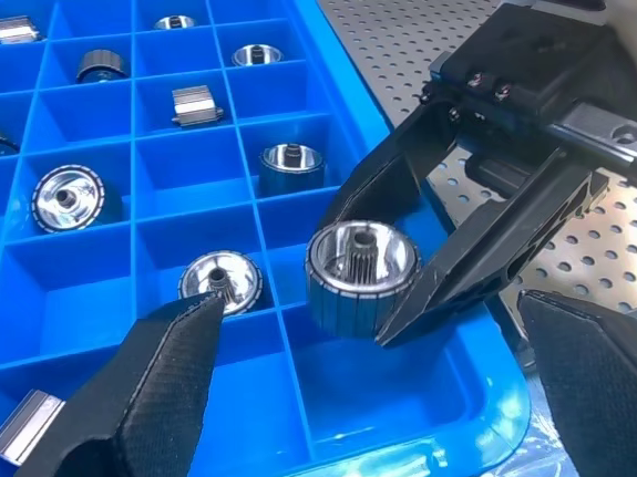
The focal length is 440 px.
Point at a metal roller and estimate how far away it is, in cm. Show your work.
Location: (361, 262)
Edge pixels: (319, 324), (385, 225)
Span in the image = sqrt((385 - 319)**2 + (324 - 225)**2) = 119 px
True span ~ 3.9 cm
Depth = focal length * true span / span in the image = 440 * 3.9 / 119 = 14.4 cm
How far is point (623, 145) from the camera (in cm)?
11.8
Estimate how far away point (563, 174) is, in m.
0.131
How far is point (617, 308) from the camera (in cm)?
22.9
